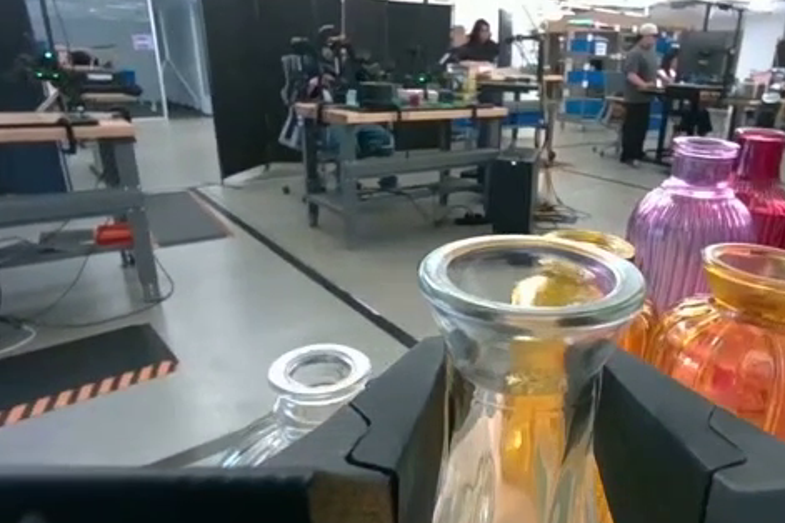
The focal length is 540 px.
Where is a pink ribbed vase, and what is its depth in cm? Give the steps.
Pixel: (690, 215)
Edge pixels: (628, 231), (748, 210)
Size in the image = √((748 − 628)² + (231 − 210)²) = 122 px
Real size ≈ 5.5 cm
Distance = focal length × real size ÷ size in the image = 540 × 5.5 ÷ 122 = 24.3 cm
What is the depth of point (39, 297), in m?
2.52
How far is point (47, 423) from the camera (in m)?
1.72
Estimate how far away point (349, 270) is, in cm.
303.3
